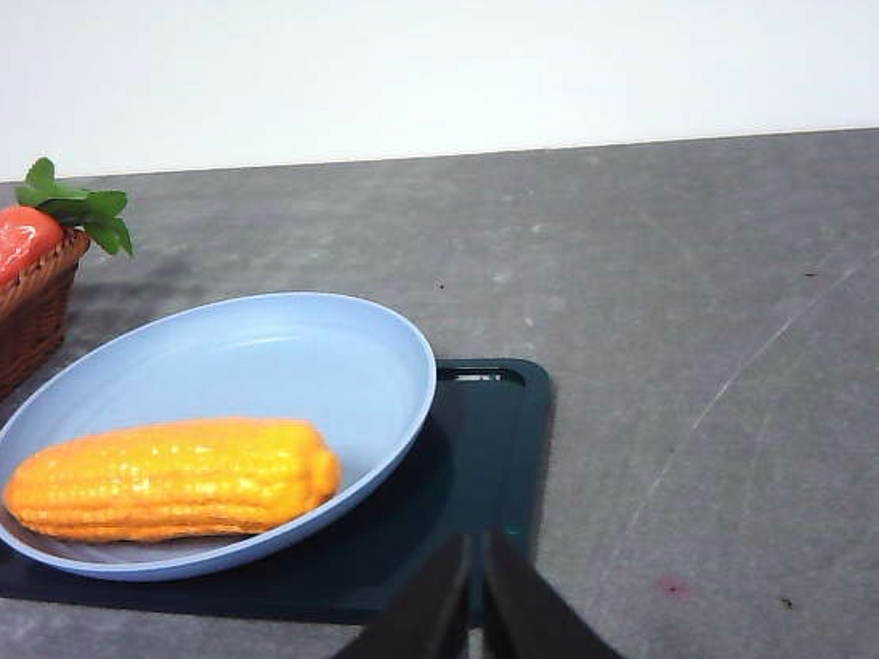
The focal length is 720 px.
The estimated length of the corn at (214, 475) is 132 millimeters.
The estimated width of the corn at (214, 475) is 45 millimeters.
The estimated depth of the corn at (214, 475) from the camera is 265 millimeters.
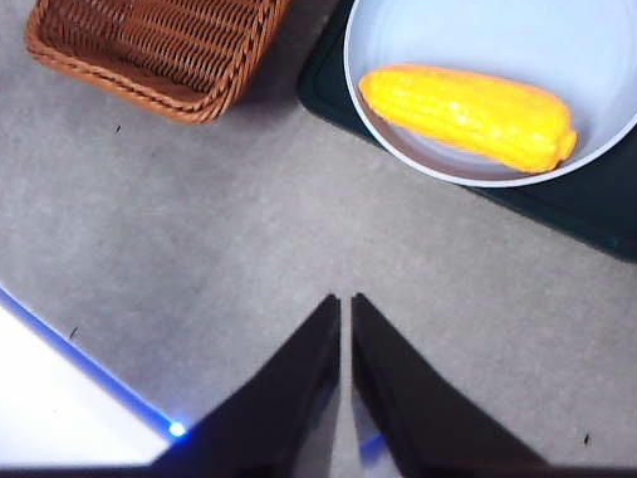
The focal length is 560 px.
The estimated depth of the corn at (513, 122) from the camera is 323 millimeters.
